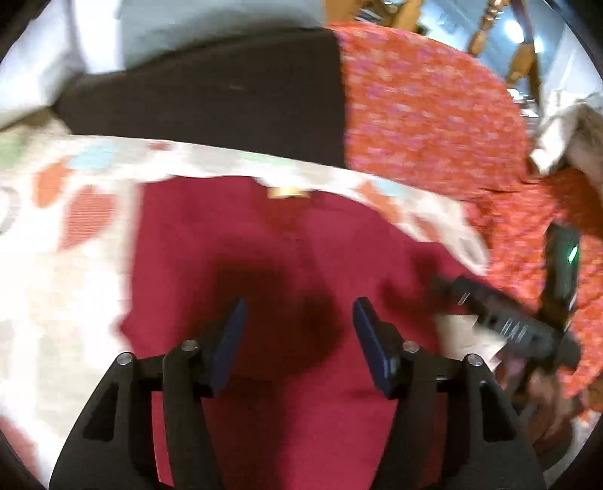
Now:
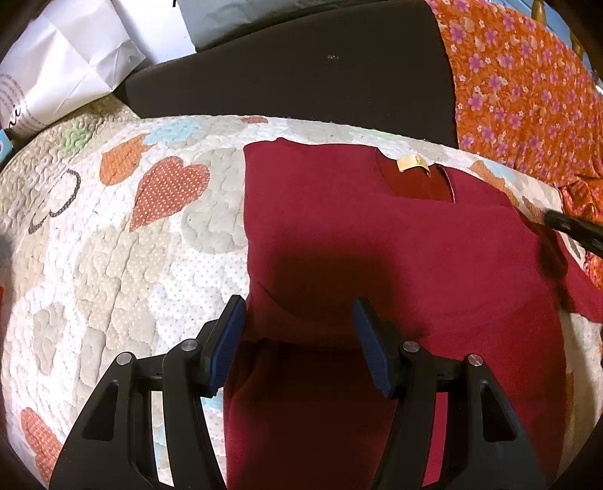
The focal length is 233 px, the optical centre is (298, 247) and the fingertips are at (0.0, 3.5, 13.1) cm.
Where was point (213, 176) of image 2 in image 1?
[122, 206]
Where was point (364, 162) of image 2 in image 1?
[243, 193]
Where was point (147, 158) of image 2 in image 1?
[71, 184]
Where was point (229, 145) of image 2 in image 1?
[137, 175]
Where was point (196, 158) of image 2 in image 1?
[111, 187]
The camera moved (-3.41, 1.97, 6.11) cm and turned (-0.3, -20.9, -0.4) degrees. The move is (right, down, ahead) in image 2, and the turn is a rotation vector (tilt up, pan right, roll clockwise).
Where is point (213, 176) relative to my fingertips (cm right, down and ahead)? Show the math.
In image 1: (122, 206)
Lens distortion: too large to triangulate
Estimated depth ≈ 21.4 cm
Right of the camera ≈ -8.5 cm
Down from the camera ≈ -7.1 cm
From the fingertips = (right, down, depth) − fingertips = (-8.5, -7.1, 21.4) − (0.0, 3.5, 13.1) = (-8.5, -10.6, 8.3) cm
Would the fingertips close on that exact spot? no
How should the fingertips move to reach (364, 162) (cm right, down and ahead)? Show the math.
In image 1: (243, 193)
Lens distortion: too large to triangulate
Estimated depth ≈ 22.5 cm
Right of the camera ≈ 6.9 cm
Down from the camera ≈ -8.8 cm
From the fingertips = (right, down, depth) − fingertips = (6.9, -8.8, 22.5) − (0.0, 3.5, 13.1) = (6.9, -12.3, 9.4) cm
Would the fingertips close on that exact spot? no
